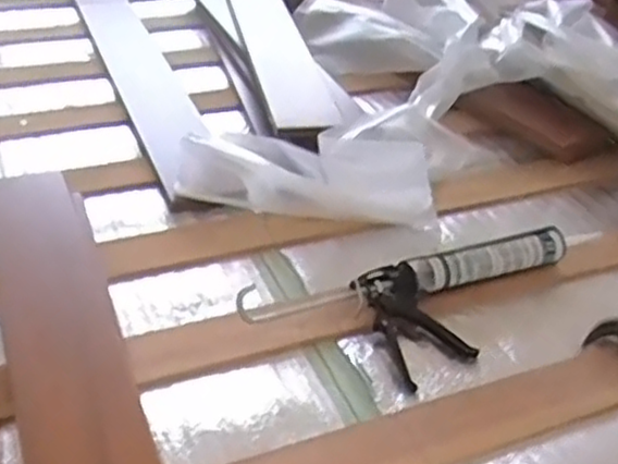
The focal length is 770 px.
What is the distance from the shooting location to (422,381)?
0.952 meters

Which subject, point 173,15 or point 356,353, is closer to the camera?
point 356,353

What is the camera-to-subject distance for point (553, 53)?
1.556m

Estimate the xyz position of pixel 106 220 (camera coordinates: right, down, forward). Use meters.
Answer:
(-0.315, -0.018, 1.186)

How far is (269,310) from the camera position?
3.343 feet

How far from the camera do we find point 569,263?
1.132 m

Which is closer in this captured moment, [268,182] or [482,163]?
[268,182]

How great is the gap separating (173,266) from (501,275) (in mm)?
481

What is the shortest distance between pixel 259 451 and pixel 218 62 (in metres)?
1.099

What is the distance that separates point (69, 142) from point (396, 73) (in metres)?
0.732

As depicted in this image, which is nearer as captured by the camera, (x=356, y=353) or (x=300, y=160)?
(x=356, y=353)

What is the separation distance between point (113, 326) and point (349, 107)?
65.6 cm

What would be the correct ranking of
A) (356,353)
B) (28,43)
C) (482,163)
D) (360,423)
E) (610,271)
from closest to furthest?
(360,423), (356,353), (610,271), (482,163), (28,43)

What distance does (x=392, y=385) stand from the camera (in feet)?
3.095

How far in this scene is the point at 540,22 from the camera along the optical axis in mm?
1580

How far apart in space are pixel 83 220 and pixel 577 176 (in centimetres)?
89.0

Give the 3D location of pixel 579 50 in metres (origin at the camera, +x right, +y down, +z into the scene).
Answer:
(0.540, -0.362, 1.532)

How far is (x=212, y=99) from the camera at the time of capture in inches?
67.69

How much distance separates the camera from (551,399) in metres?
0.939

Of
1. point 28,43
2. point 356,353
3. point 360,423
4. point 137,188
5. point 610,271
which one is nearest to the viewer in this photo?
point 360,423

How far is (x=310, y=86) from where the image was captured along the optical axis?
4.767 feet

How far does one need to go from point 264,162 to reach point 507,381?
1.748ft

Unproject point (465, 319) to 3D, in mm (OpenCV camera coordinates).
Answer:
(216, 121, 1066)
